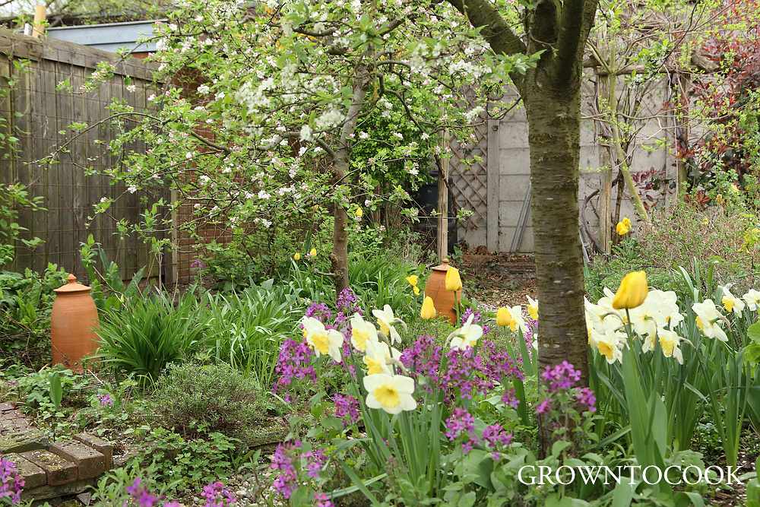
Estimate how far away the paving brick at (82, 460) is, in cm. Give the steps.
Edges: (56, 442), (94, 478)
True size ≈ 18.7 cm
Size in pixels = √((94 - 56)² + (478 - 442)²) = 52 px
Focal length ≈ 690 px
Depth = focal length · true size / size in pixels = 690 · 18.7 / 52 = 248.1 cm
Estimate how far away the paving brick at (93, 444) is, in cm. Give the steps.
Edges: (75, 434), (110, 468)
True size ≈ 18.2 cm
Size in pixels = √((110 - 75)² + (468 - 434)²) = 49 px
Depth = focal length · true size / size in pixels = 690 · 18.2 / 49 = 256.3 cm
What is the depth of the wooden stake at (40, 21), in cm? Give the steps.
Edges: (40, 0), (35, 37)
True size ≈ 29.7 cm
Size in pixels = √((40 - 35)² + (37 - 0)²) = 37 px
Depth = focal length · true size / size in pixels = 690 · 29.7 / 37 = 553.9 cm
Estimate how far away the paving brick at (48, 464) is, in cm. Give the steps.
Edges: (21, 453), (76, 480)
True size ≈ 21.5 cm
Size in pixels = √((76 - 21)² + (480 - 453)²) = 61 px
Depth = focal length · true size / size in pixels = 690 · 21.5 / 61 = 243.2 cm
